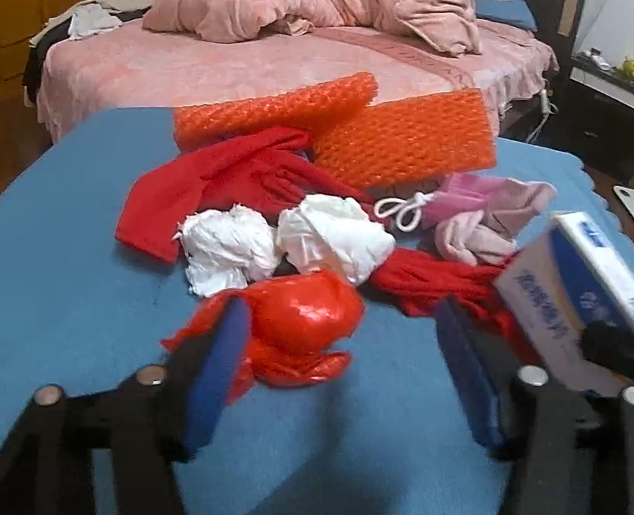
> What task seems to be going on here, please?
Picking up or sorting assorted items
> Depth of the surface at (x=625, y=240) from the viewer? A rough figure will do. Don't use digits.
twenty-seven centimetres
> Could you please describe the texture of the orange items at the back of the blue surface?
Bumpy, like bubble wrap
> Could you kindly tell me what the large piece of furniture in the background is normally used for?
It is a bed, normally used for sleeping or resting.
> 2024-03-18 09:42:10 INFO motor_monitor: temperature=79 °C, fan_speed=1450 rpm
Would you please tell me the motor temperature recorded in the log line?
79 °C
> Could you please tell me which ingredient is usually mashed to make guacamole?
Avocado
